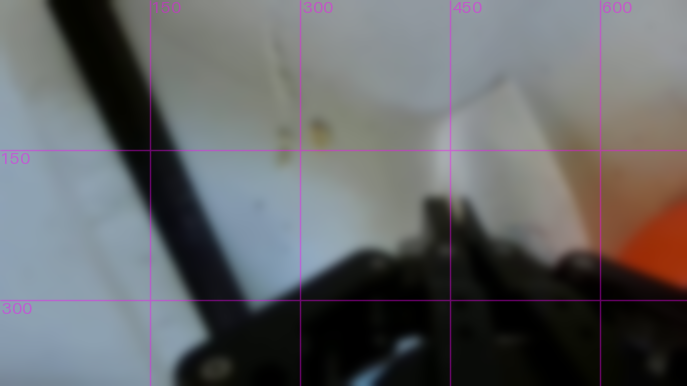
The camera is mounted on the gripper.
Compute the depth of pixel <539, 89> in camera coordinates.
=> Approximately 17.9 cm.
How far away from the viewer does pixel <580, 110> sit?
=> 18.1 cm.
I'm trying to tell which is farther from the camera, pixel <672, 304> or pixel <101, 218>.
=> Probably pixel <101, 218>.
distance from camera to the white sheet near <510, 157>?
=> Its depth is about 18.5 cm.
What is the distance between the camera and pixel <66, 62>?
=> Depth: 17.0 cm.
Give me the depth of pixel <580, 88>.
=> 17.8 cm or so.
